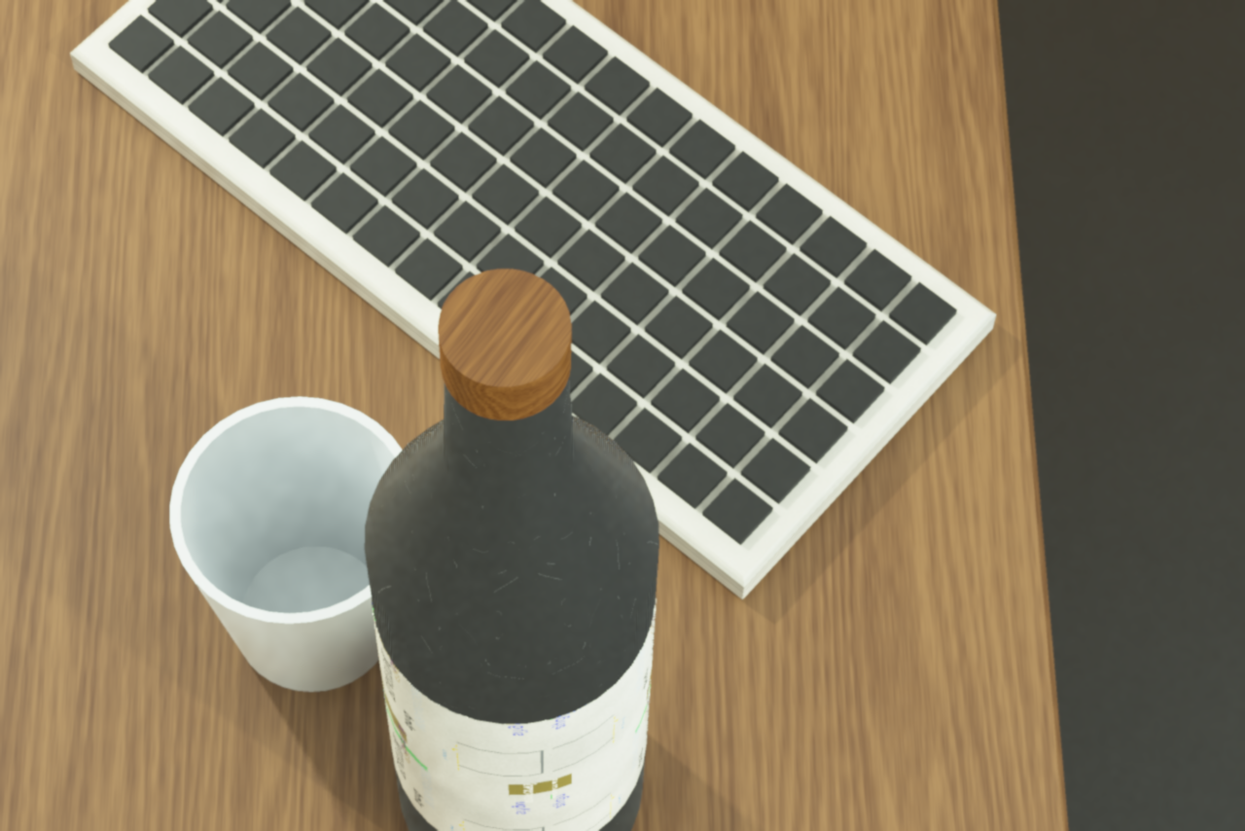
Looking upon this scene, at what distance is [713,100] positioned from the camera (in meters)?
1.083

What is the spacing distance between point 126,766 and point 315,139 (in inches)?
8.79

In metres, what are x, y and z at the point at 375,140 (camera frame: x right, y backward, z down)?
(-0.083, -1.057, -0.093)

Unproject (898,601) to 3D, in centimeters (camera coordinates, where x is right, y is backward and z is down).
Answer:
(8.8, -100.1, 6.0)

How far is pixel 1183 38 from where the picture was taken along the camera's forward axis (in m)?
2.112

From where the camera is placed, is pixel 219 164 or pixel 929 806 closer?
pixel 929 806

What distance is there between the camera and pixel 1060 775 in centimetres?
97.7

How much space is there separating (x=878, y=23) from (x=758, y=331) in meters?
0.140

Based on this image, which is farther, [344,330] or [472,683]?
[344,330]

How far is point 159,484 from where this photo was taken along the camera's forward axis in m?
1.015

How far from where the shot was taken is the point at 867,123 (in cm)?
108.0

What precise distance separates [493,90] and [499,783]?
0.294 m

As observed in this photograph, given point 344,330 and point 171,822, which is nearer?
point 171,822

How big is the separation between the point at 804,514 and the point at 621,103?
162 mm

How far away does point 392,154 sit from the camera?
105.1 cm

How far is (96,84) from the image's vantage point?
107.6 cm

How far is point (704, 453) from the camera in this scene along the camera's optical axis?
1.004 meters

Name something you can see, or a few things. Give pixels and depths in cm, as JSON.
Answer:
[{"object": "bottle", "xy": [514, 585], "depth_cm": 76.9}, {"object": "cup", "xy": [286, 535], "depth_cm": 99.3}]
